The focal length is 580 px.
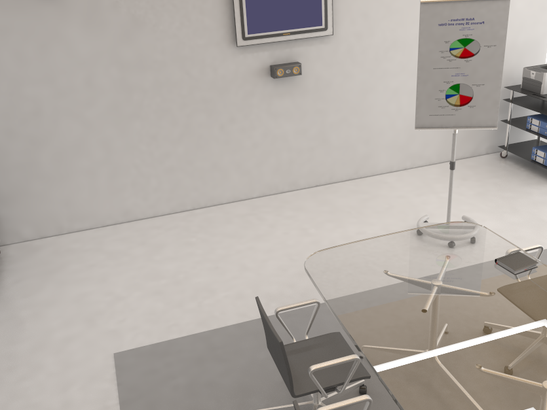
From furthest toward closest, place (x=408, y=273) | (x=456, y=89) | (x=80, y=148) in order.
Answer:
1. (x=80, y=148)
2. (x=456, y=89)
3. (x=408, y=273)

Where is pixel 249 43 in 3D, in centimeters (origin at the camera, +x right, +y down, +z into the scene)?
(-24, -158, 561)

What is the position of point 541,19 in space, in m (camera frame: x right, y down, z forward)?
(3.04, -2.10, 6.62)

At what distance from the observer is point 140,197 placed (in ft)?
19.5

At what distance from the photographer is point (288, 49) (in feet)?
19.1

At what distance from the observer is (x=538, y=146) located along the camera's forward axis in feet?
22.7

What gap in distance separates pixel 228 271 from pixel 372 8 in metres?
3.08

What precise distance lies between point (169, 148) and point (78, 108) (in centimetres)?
96

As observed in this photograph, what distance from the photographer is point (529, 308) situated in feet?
10.3

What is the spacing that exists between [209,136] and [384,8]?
7.32 feet

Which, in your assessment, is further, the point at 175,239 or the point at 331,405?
the point at 175,239

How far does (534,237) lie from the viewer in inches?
207

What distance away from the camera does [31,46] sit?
16.6 ft

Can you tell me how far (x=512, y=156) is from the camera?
23.0 feet

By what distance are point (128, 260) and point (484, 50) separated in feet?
11.6

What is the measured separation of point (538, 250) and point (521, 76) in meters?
3.63

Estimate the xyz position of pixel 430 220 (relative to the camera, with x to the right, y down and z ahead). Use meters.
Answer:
(1.52, 0.15, 5.67)

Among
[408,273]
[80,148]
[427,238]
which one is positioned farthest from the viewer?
[80,148]

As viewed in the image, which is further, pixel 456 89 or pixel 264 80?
pixel 264 80

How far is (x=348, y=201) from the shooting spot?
6148 millimetres

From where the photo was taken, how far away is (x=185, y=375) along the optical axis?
3.87 metres

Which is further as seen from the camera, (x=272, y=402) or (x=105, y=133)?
(x=105, y=133)

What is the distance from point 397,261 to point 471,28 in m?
2.10
